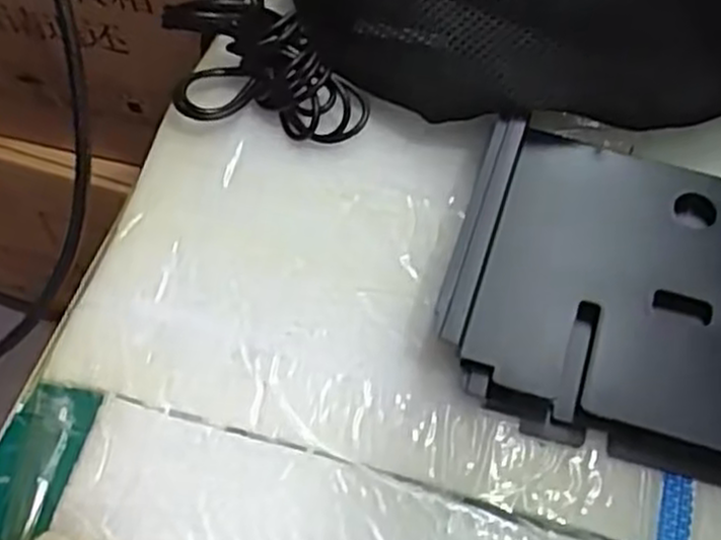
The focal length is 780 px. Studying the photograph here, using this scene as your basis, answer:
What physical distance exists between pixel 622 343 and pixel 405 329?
0.090 meters

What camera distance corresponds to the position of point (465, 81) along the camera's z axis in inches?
14.26

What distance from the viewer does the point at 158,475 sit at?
31.2cm

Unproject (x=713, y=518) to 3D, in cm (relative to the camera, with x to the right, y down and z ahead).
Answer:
(13.5, 9.5, 29.5)

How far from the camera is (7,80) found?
69.0cm

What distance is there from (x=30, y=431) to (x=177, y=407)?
0.196 ft

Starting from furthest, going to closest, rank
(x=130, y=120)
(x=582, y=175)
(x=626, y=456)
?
1. (x=130, y=120)
2. (x=582, y=175)
3. (x=626, y=456)

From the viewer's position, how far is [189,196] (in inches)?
14.77

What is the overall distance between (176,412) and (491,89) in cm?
19.7

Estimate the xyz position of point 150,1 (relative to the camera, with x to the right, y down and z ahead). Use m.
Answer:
(-0.146, -0.188, 0.552)

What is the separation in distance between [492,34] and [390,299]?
0.131 metres

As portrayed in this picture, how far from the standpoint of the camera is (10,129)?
2.509ft

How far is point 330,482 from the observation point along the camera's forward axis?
308mm

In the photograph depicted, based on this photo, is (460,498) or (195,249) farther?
(195,249)

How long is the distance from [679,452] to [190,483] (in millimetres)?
188

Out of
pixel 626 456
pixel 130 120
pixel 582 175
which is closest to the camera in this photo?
pixel 626 456

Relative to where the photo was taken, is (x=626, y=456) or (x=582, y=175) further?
(x=582, y=175)

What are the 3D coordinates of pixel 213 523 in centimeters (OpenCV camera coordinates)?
(-5.5, 9.4, 30.2)

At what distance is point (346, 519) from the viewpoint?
30.1cm

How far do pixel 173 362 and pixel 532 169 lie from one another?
178 millimetres

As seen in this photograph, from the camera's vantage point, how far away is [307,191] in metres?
0.368

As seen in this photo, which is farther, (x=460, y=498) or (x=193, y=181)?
(x=193, y=181)

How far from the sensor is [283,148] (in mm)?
381
